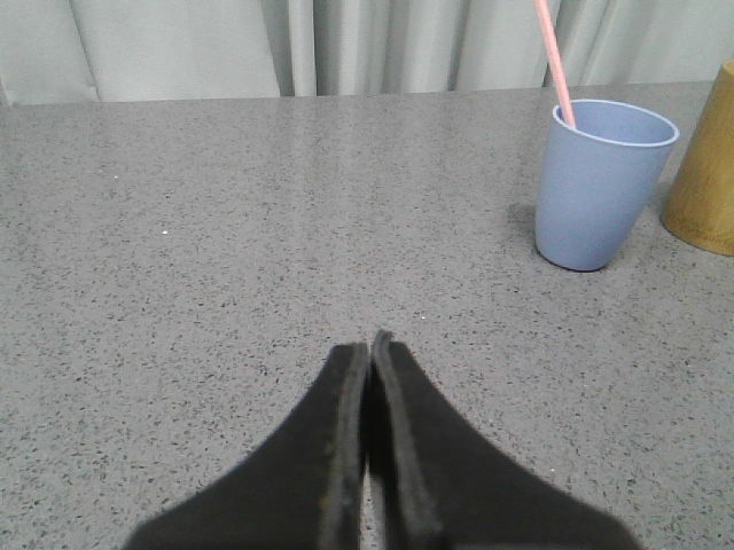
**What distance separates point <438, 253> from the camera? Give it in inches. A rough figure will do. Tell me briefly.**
Roughly 16 inches from the viewpoint.

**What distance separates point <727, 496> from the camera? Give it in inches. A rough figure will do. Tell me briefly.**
Roughly 10 inches from the viewpoint.

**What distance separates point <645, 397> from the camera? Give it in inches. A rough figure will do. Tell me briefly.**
Roughly 12 inches from the viewpoint.

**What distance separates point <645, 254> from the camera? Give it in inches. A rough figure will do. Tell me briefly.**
Roughly 17 inches from the viewpoint.

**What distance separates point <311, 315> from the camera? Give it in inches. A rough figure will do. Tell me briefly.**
Roughly 14 inches from the viewpoint.

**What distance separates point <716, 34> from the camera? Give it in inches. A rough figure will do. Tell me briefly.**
Roughly 31 inches from the viewpoint.

